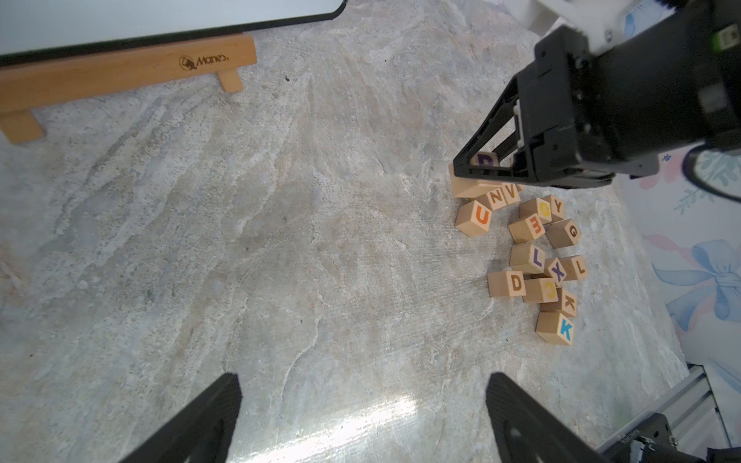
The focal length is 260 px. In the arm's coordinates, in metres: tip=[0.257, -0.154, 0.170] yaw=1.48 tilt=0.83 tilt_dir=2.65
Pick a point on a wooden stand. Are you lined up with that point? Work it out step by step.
Wooden stand: at (58, 81)
Spot straight below the gripper: (297, 343)
Gap right in the picture ~ -0.169 m
Gap up in the picture ~ 0.158 m
Picture right, in the arm's axes = (cos(yaw), sin(yaw)) = (cos(1.48), sin(1.48)) = (0.091, 0.996)
Picture up, in the arm's axes = (-sin(yaw), cos(yaw)) = (-0.996, 0.091)
Move = gap right * picture right + gap up * picture up = -0.169 * (0.091, 0.996) + 0.158 * (-0.996, 0.091) = (-0.173, -0.154) m
New position = tip + move = (0.257, -0.154) + (-0.173, -0.154) = (0.084, -0.308) m
Distance to move = sqrt((-0.173)**2 + (-0.154)**2) = 0.232 m
Lined up (within 0.02 m)? 0.232 >= 0.02, so no
